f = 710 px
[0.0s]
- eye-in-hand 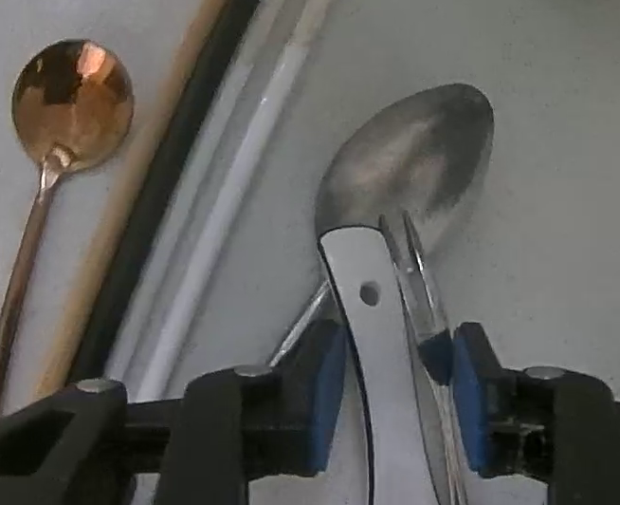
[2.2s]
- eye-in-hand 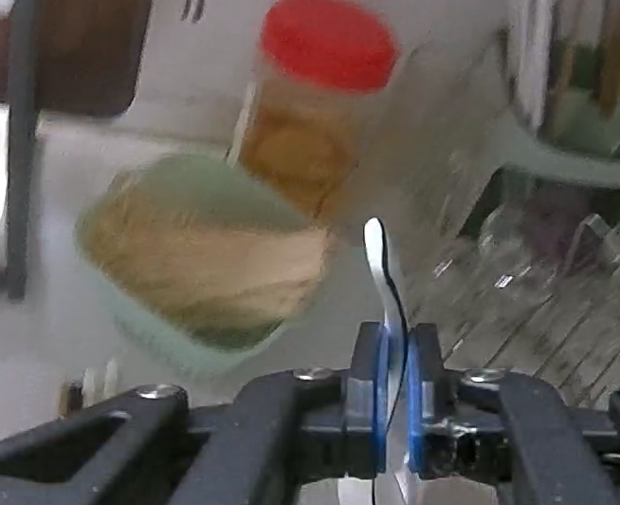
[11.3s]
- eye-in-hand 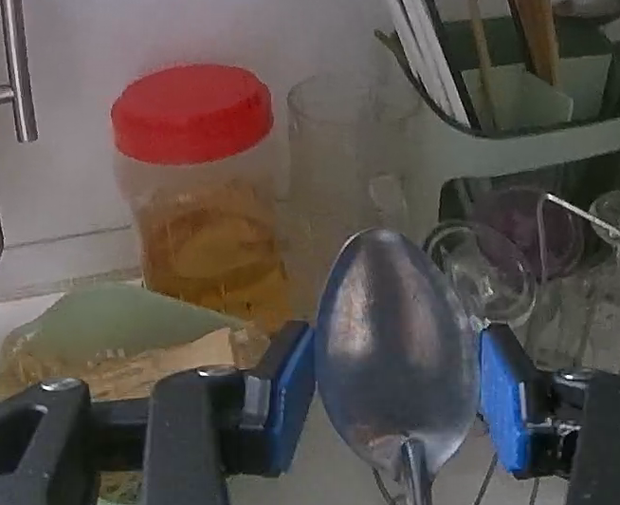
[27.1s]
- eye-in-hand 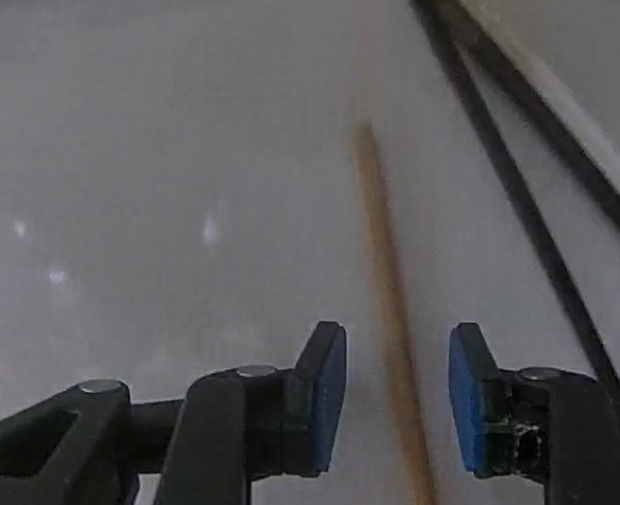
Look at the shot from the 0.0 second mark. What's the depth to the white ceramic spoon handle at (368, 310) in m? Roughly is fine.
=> 0.17 m
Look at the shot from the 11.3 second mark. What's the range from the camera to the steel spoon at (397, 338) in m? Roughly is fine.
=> 0.15 m
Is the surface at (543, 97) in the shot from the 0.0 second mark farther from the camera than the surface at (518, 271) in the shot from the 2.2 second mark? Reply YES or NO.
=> NO
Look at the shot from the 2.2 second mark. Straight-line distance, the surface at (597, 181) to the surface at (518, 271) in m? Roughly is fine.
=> 0.15 m
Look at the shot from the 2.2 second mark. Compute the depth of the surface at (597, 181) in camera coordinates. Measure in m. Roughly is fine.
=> 0.51 m
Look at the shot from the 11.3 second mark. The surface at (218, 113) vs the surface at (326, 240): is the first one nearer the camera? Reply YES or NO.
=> YES
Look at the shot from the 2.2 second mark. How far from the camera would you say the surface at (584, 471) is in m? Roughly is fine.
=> 0.07 m
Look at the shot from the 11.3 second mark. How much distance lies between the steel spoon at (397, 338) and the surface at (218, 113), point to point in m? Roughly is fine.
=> 0.25 m
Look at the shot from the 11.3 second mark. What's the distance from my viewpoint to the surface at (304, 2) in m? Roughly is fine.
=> 0.44 m
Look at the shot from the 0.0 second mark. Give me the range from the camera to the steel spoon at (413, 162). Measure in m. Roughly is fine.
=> 0.17 m
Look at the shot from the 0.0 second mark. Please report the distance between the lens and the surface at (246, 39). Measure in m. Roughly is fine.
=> 0.18 m
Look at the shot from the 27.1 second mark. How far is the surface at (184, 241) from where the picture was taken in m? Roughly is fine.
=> 0.21 m
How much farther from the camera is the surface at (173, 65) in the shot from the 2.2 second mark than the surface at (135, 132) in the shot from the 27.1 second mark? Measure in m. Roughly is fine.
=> 0.29 m
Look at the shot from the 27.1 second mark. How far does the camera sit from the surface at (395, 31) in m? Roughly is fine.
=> 0.24 m
